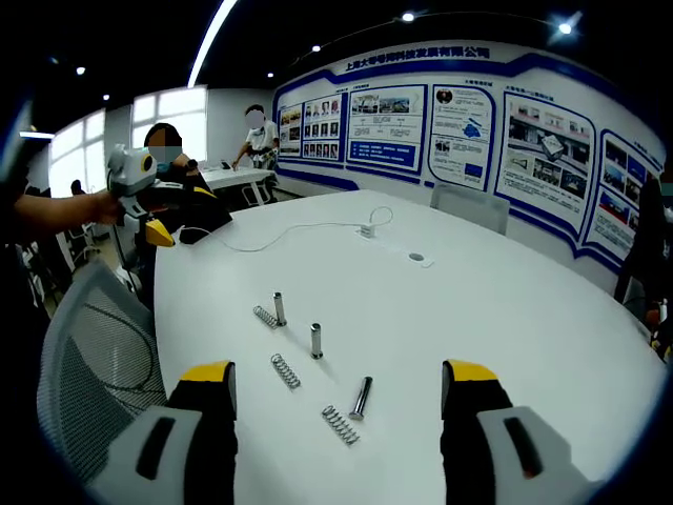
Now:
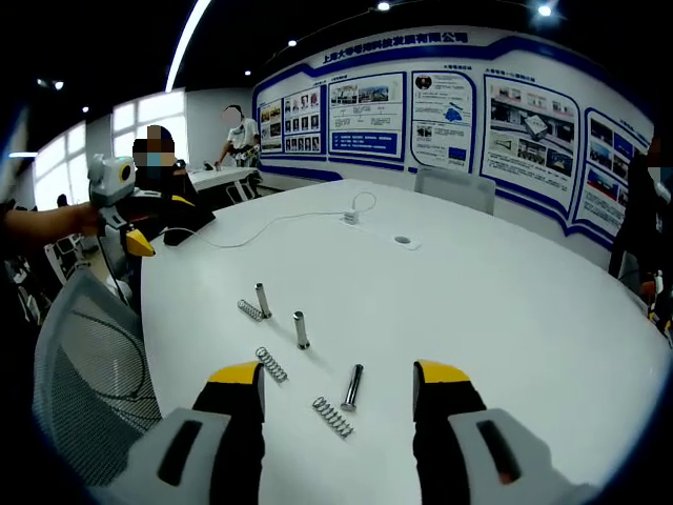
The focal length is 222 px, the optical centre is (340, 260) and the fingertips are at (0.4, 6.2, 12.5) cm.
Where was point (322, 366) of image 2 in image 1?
[333, 376]
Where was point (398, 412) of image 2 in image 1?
[402, 424]
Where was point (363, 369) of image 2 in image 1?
[372, 381]
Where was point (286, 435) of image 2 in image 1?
[294, 440]
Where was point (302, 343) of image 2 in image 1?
[315, 353]
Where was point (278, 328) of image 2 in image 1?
[292, 337]
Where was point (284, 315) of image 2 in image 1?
[299, 324]
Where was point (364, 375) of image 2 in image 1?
[372, 386]
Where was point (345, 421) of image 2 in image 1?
[352, 429]
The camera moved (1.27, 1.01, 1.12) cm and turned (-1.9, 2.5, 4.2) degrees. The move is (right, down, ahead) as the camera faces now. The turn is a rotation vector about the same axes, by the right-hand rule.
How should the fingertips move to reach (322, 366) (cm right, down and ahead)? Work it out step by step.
Match in image 1: (333, 376)
Lens distortion: too large to triangulate
Depth by eye ≈ 24.7 cm
Right of the camera ≈ -2.2 cm
Down from the camera ≈ 12.8 cm
From the fingertips = (right, down, depth) - fingertips = (-2.2, 12.8, 24.7) - (0.4, 6.2, 12.5) = (-2.6, 6.6, 12.2) cm
Would closing now pinch that exact spot? no
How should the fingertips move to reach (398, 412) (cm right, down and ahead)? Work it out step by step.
Match in image 1: (402, 424)
Lens distortion: too large to triangulate
Depth by eye ≈ 19.1 cm
Right of the camera ≈ 6.2 cm
Down from the camera ≈ 16.3 cm
From the fingertips = (right, down, depth) - fingertips = (6.2, 16.3, 19.1) - (0.4, 6.2, 12.5) = (5.8, 10.1, 6.6) cm
Would closing now pinch that exact spot? no
